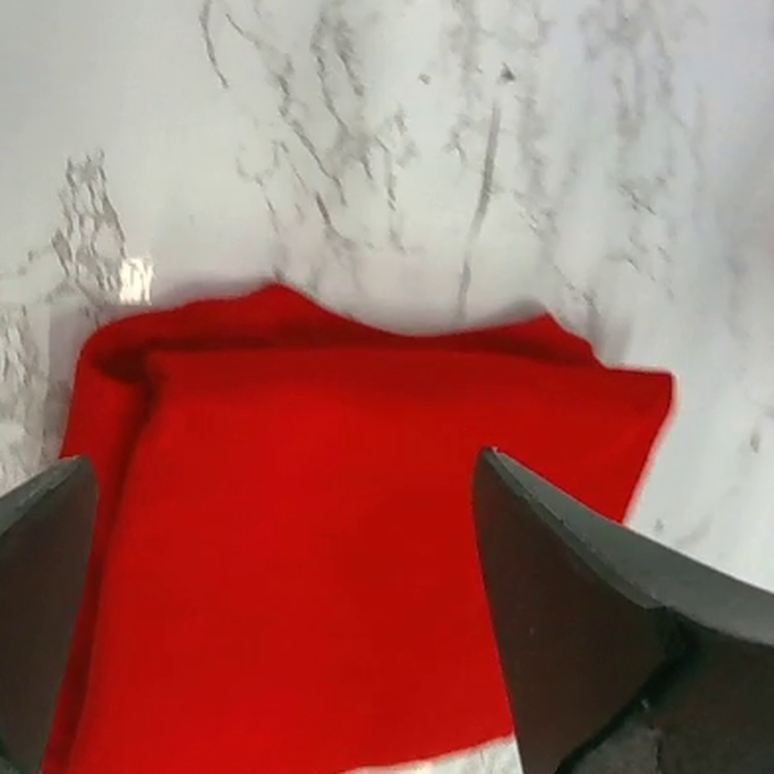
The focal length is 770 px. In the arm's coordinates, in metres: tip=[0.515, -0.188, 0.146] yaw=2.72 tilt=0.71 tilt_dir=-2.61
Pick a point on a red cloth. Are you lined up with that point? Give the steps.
Red cloth: at (284, 625)
Spot straight below the gripper: (128, 330)
Offset right in the image ≈ 0.050 m
Offset up in the image ≈ -0.124 m
Image right, in the arm's axes = (cos(yaw), sin(yaw)) = (cos(2.72), sin(2.72)) = (-0.912, 0.409)
Image up, in the arm's axes = (-sin(yaw), cos(yaw)) = (-0.409, -0.912)
Move = offset right * image right + offset up * image up = 0.050 * (-0.912, 0.409) + (-0.124) * (-0.409, -0.912) = (0.005, 0.134) m
New position = tip + move = (0.515, -0.188) + (0.005, 0.134) = (0.520, -0.054) m
Distance to move = sqrt(0.005^2 + 0.134^2) = 0.134 m
Lined up (within 0.02 m)? 0.134 >= 0.02, so no
